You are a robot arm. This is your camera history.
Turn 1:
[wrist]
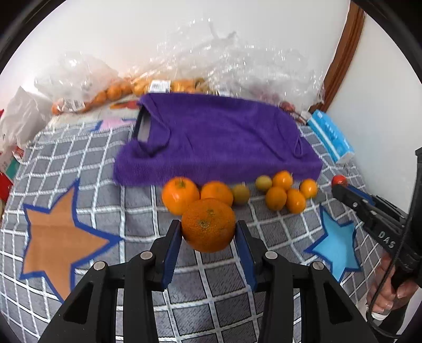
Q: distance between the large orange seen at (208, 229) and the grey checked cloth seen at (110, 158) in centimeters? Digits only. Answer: 19.6
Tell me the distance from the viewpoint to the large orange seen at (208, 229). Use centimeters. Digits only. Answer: 9.7
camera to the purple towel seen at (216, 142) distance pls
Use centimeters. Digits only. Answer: 27.2
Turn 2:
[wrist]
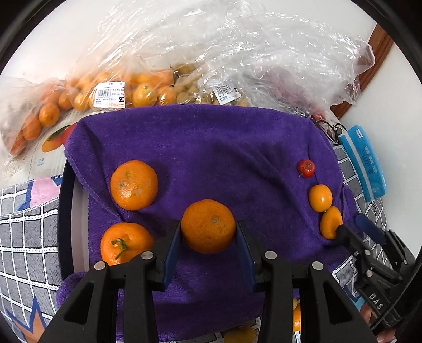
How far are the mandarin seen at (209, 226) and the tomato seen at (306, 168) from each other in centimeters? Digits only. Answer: 15.5
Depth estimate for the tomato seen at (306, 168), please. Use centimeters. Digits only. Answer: 17.9
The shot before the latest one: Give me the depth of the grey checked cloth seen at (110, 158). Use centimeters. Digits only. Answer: 21.1
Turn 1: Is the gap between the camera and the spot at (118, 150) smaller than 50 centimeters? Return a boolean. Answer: true
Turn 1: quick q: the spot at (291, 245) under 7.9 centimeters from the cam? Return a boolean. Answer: false
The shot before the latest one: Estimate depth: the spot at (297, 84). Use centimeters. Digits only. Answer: 40.1
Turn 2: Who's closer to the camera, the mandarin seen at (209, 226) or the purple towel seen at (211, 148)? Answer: mandarin
